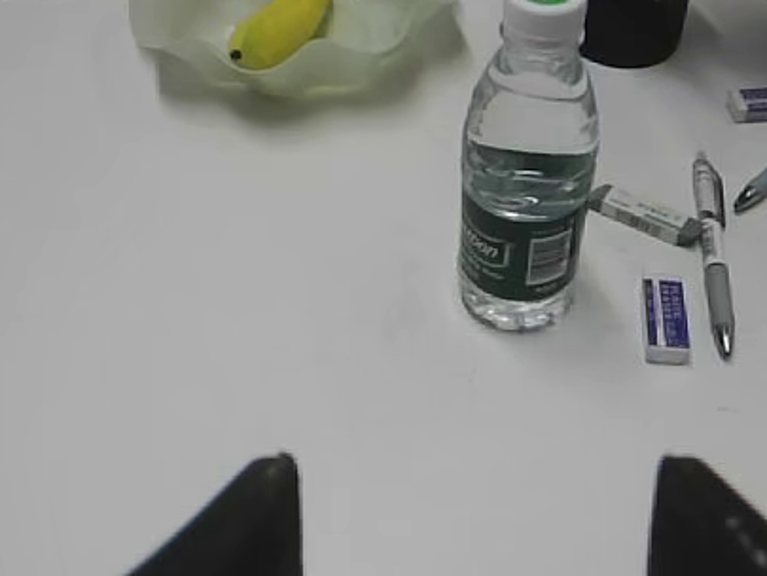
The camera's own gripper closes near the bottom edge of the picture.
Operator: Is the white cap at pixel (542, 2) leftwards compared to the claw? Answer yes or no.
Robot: No
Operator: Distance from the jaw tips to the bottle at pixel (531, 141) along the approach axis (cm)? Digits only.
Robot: 26.6
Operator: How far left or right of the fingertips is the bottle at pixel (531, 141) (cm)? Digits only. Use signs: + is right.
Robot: 2.7
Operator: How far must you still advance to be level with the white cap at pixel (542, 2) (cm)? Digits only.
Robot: 25.6
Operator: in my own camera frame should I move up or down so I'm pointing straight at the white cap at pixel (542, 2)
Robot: up
